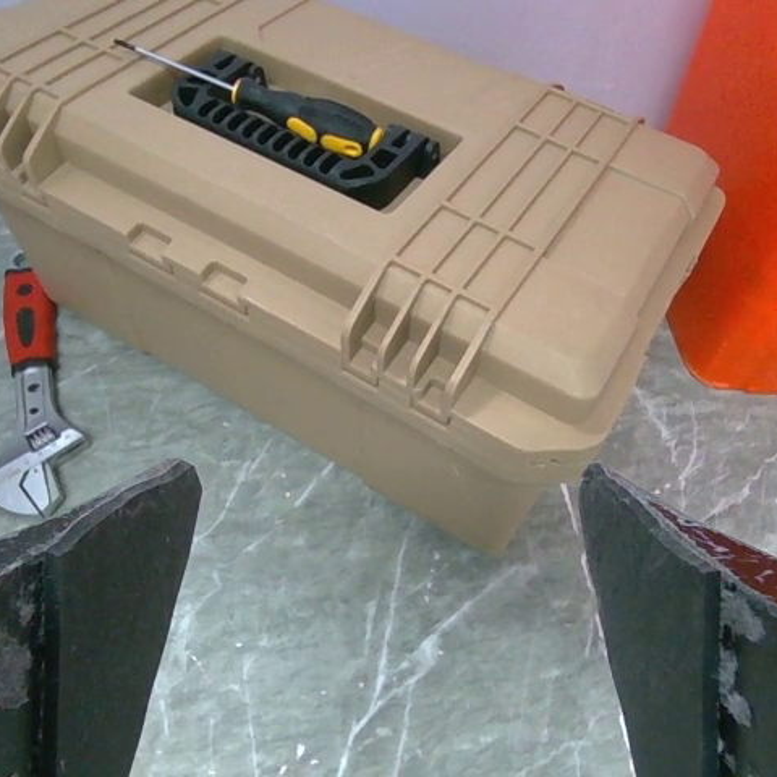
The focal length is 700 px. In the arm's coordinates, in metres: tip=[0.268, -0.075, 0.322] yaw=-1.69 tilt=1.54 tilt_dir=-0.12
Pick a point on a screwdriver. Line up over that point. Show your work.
Screwdriver: at (288, 118)
Where the gripper would land: (344, 753)
Error right in the image ≈ -0.057 m
Error up in the image ≈ 0.267 m
Image right, in the arm's axes = (cos(yaw), sin(yaw)) = (cos(-1.69), sin(-1.69)) = (-0.119, -0.993)
Image up, in the arm's axes = (-sin(yaw), cos(yaw)) = (0.993, -0.119)
Move = error right · image right + error up · image up = -0.057 · (-0.119, -0.993) + 0.267 · (0.993, -0.119) = (0.272, 0.025) m
Target = tip + move = (0.268, -0.075) + (0.272, 0.025) = (0.540, -0.050) m
Length of the move = √(0.272² + 0.025²) = 0.273 m
Lined up before moving (within 0.02 m)? 0.273 ≥ 0.02, so no
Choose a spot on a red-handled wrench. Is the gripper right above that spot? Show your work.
Red-handled wrench: at (29, 413)
Where the gripper would land: (344, 753)
Error right in the image ≈ -0.238 m
Error up in the image ≈ 0.206 m
Image right, in the arm's axes = (cos(yaw), sin(yaw)) = (cos(-1.69), sin(-1.69)) = (-0.119, -0.993)
Image up, in the arm's axes = (-sin(yaw), cos(yaw)) = (0.993, -0.119)
Move = error right · image right + error up · image up = -0.238 · (-0.119, -0.993) + 0.206 · (0.993, -0.119) = (0.233, 0.212) m
Target = tip + move = (0.268, -0.075) + (0.233, 0.212) = (0.501, 0.137) m
Length of the move = √(0.233² + 0.212²) = 0.315 m
Lined up (within 0.02 m)? 0.315 ≥ 0.02, so no
